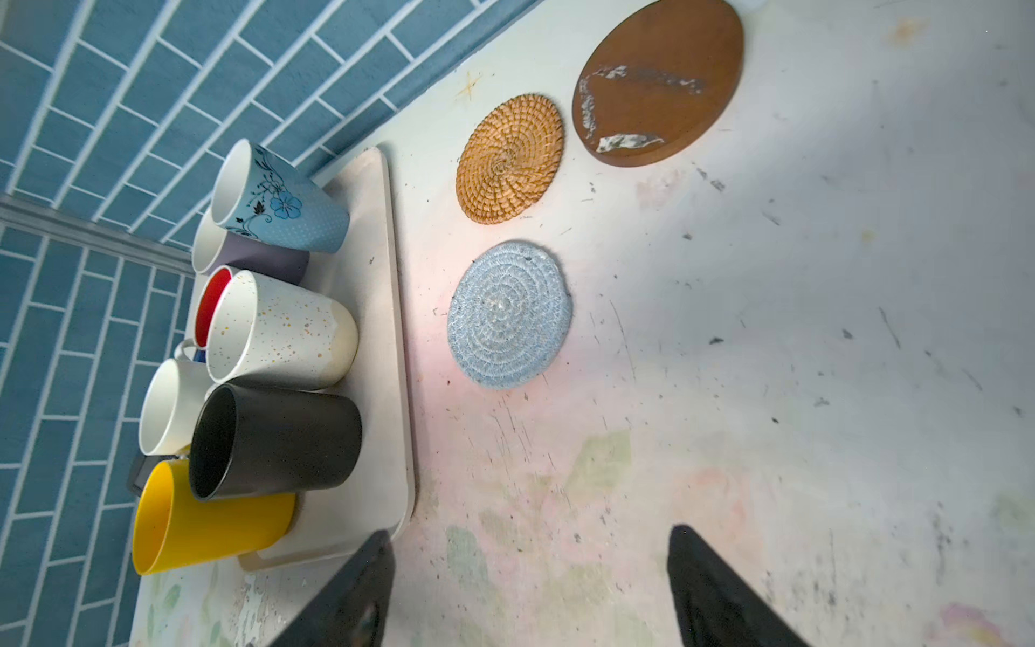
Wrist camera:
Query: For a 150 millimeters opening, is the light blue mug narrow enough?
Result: yes
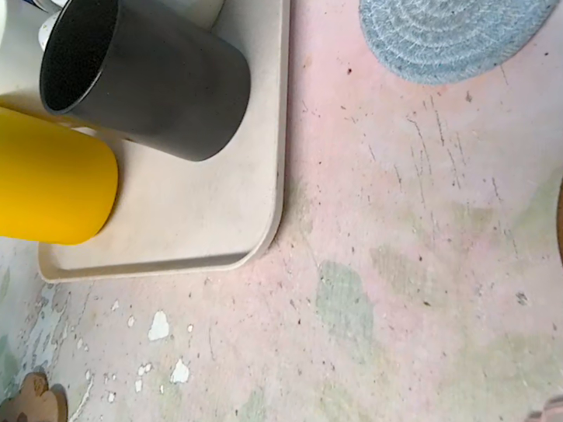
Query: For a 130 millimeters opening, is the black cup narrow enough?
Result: yes
